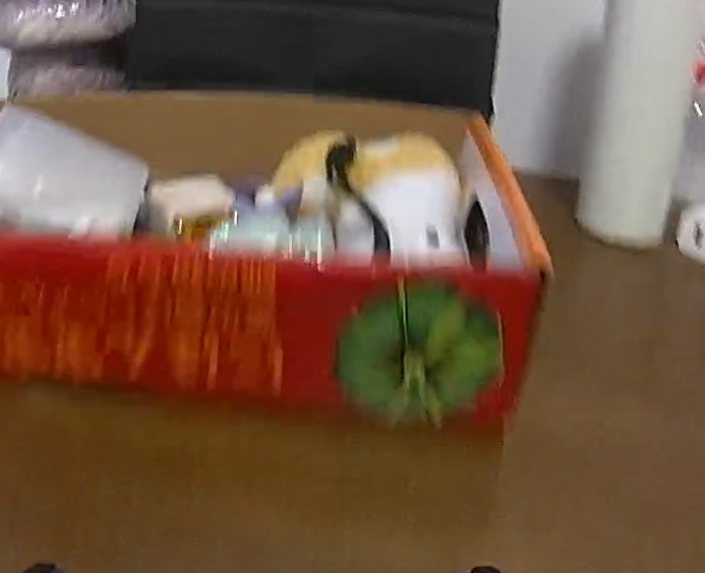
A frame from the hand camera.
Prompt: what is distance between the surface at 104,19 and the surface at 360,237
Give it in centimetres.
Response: 31.3 cm

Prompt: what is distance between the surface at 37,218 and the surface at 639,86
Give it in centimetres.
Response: 35.5 cm

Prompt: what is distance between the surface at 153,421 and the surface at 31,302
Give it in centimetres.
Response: 6.3 cm

